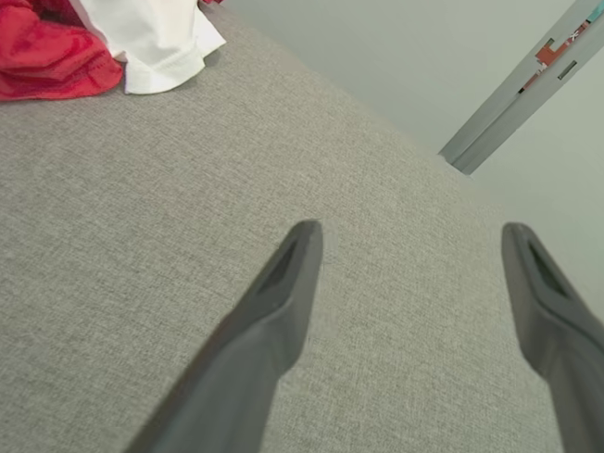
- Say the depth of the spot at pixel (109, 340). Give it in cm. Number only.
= 19.7
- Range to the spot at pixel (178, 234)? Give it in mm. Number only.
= 239
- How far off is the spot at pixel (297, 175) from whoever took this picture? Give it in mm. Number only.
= 310
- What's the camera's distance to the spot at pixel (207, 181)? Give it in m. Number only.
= 0.270
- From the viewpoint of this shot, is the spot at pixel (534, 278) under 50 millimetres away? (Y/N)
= N
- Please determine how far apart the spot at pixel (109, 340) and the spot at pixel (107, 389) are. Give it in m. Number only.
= 0.019
